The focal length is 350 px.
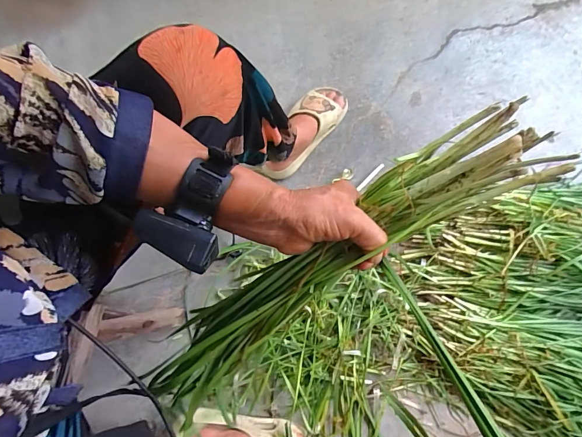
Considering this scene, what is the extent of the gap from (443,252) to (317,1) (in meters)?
0.70

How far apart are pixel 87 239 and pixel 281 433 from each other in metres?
0.47

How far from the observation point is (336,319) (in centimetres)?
67.5

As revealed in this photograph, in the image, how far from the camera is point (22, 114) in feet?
0.81

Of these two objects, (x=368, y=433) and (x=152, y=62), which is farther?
(x=368, y=433)

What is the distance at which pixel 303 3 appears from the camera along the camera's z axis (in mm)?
875

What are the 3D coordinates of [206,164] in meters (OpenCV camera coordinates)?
(-0.069, -0.045, 0.290)

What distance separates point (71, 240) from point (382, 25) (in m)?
0.83

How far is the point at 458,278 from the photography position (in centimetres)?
67.2

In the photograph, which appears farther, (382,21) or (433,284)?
(382,21)

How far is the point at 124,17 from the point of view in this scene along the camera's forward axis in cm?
86.6

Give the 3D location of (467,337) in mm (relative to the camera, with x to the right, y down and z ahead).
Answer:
(332, 223, 631)

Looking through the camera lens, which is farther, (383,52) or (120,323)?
(383,52)

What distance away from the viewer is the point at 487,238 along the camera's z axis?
662 mm

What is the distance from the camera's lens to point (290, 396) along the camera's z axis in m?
0.68

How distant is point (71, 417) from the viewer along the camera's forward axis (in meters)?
0.37

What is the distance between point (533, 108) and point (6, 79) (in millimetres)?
933

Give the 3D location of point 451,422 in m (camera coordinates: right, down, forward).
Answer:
(0.309, 0.391, 0.648)

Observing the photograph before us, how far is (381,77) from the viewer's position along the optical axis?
82.7 cm

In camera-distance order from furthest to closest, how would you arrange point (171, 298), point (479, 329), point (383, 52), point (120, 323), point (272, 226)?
point (383, 52) > point (171, 298) > point (479, 329) > point (120, 323) > point (272, 226)

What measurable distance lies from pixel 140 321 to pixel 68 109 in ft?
1.44

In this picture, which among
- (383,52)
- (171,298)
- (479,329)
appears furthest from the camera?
(383,52)

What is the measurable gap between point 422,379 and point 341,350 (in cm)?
17.1
